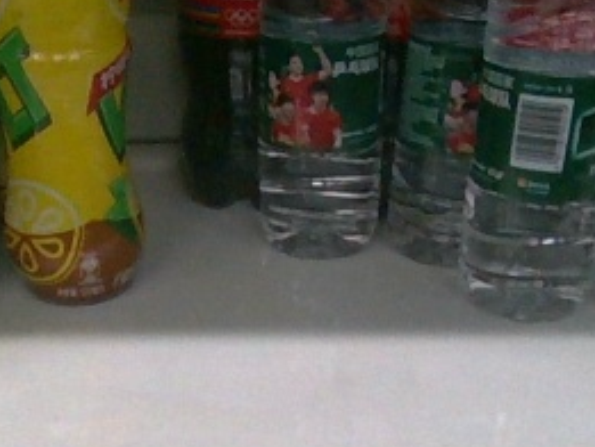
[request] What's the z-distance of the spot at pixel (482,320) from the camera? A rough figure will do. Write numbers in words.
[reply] Forty-three centimetres
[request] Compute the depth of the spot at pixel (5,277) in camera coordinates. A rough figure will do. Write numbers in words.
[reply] Forty-seven centimetres
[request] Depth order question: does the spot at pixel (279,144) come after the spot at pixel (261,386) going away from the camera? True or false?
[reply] True
